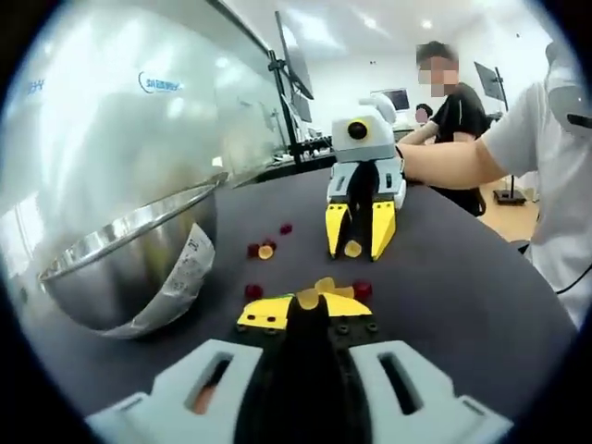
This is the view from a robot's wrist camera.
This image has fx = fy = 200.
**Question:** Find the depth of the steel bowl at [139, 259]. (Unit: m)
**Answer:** roughly 0.071 m

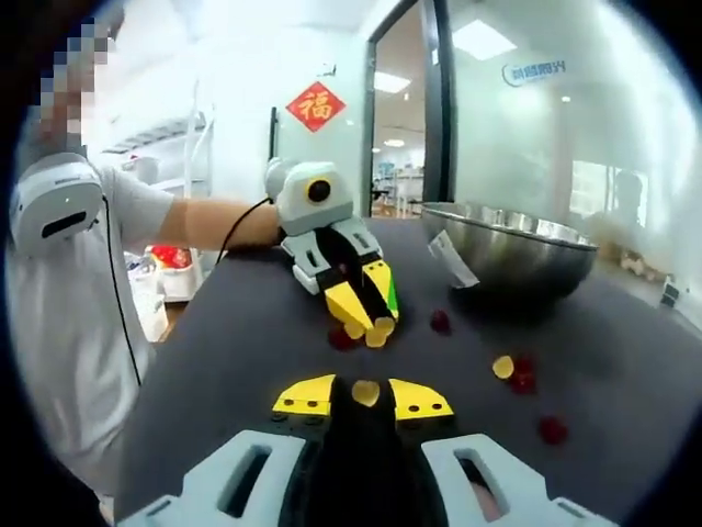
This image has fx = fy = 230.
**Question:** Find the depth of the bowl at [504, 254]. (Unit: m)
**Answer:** roughly 0.145 m

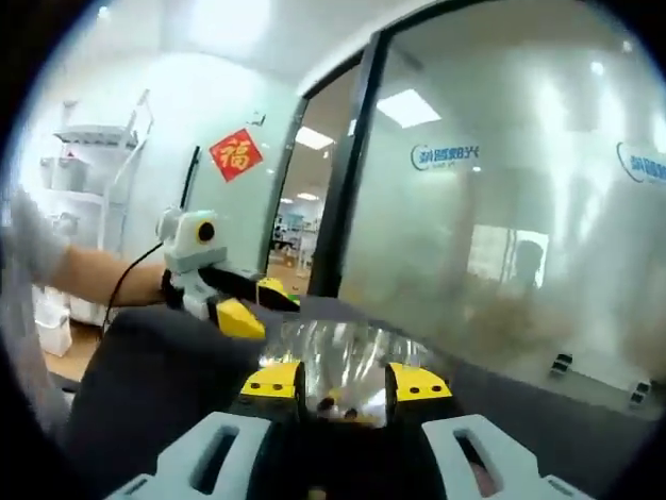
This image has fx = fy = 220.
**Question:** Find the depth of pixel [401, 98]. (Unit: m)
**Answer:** roughly 0.729 m

